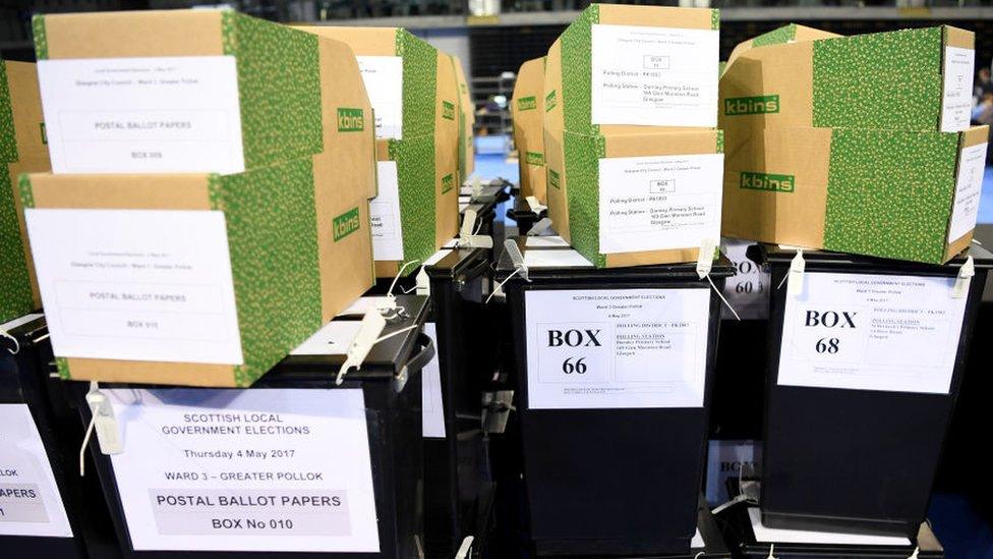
What's the depth of the black ballot box near [275, 454] in this frame?

approx. 34.3 inches

Give me the direct distance from the green and brown cardboard box near [265, 249] to the plastic security seal near [101, 426].

approx. 11.0 inches

From this vantage point, how far off is the cardboard box near [194, 269]?

approx. 28.9 inches

